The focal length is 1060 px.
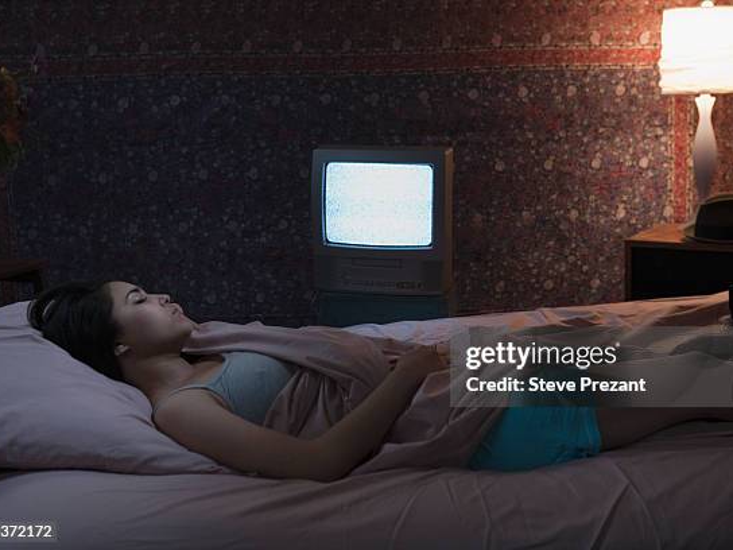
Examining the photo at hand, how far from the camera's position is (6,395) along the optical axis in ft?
6.34

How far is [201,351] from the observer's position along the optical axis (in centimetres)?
221

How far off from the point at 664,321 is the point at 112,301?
48.3 inches

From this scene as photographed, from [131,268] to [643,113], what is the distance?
7.18 ft

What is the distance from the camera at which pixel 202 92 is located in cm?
431

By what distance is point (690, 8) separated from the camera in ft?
11.6

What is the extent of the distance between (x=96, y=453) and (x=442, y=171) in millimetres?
1913

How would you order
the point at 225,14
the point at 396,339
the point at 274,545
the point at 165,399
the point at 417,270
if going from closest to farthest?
the point at 274,545 < the point at 165,399 < the point at 396,339 < the point at 417,270 < the point at 225,14

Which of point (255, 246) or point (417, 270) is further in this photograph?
point (255, 246)

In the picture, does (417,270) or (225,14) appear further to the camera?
(225,14)

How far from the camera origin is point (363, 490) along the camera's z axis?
5.76 feet

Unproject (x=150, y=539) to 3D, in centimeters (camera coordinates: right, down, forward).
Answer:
(-34, 42, 167)

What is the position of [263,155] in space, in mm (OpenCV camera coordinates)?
(-420, -486, 4324)

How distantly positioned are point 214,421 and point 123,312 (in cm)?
39

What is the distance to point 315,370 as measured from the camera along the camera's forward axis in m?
2.07

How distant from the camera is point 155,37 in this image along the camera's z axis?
431 centimetres

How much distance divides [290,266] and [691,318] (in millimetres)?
2237

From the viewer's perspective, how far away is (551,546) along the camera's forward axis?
5.36 ft

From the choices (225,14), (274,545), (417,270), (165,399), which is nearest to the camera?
(274,545)

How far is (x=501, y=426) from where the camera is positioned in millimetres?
1875

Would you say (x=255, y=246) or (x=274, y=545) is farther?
(x=255, y=246)

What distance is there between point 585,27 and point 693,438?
247cm

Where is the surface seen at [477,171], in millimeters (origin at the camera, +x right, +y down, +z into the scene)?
(442, -409, 4203)
